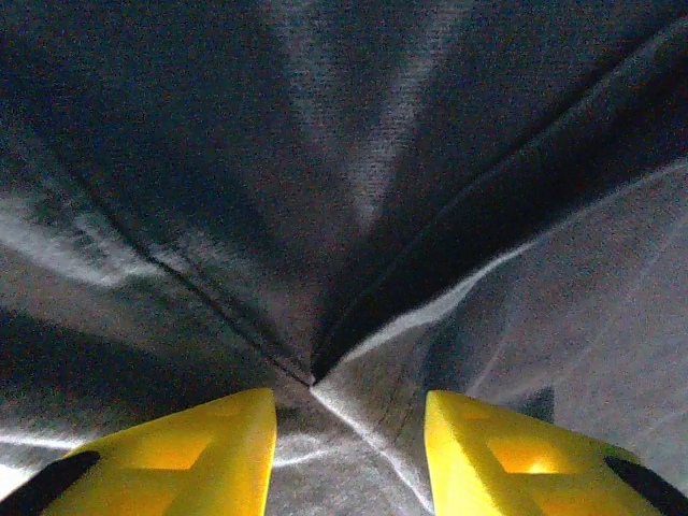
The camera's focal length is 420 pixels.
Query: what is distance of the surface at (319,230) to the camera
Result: 9.0 centimeters
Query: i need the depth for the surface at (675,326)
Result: 14.4 centimeters
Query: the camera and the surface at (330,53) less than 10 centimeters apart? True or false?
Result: True
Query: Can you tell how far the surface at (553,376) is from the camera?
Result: 13.8 centimeters
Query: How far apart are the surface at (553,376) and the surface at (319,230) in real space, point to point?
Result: 10.0 centimeters
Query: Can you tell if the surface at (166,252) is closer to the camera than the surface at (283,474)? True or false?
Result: True
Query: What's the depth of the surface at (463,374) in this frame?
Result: 11.9 centimeters
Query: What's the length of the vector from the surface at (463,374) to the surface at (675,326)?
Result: 8.6 centimeters
